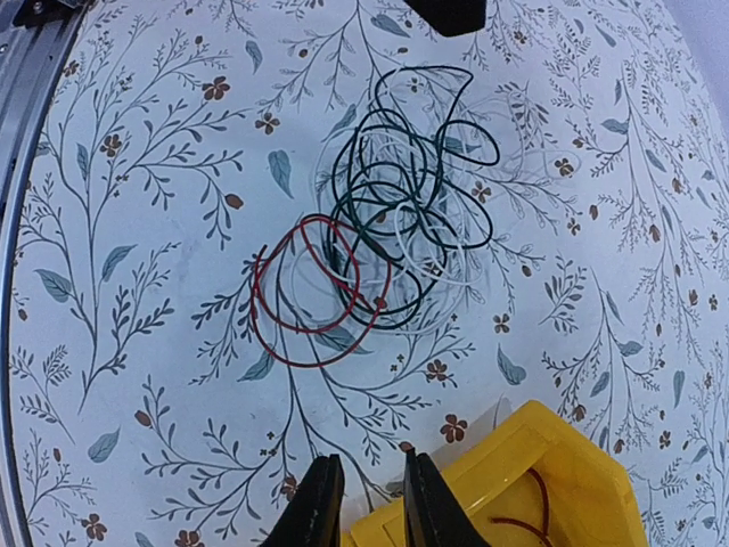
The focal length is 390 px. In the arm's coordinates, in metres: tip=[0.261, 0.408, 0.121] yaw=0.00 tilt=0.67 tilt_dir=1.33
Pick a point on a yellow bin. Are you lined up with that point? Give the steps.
Yellow bin: pixel (594, 507)
Spot straight below the gripper: (333, 410)
Error right in the picture ≈ 0.131 m
Error up in the picture ≈ -0.063 m
Picture right, in the arm's axes = (cos(yaw), sin(yaw)) = (cos(0.00), sin(0.00)) = (1.000, 0.000)
Picture up, in the arm's axes = (-sin(yaw), cos(yaw)) = (0.000, 1.000)
Move = error right * picture right + error up * picture up = 0.131 * (1.000, 0.000) + (-0.063) * (0.000, 1.000) = (0.131, -0.063) m
Goal = tip + move = (0.261, 0.408) + (0.131, -0.063) = (0.392, 0.345) m
Distance to move = sqrt(0.131^2 + (-0.063)^2) = 0.145 m
Lined up (within 0.02 m)? 0.145 >= 0.02, so no
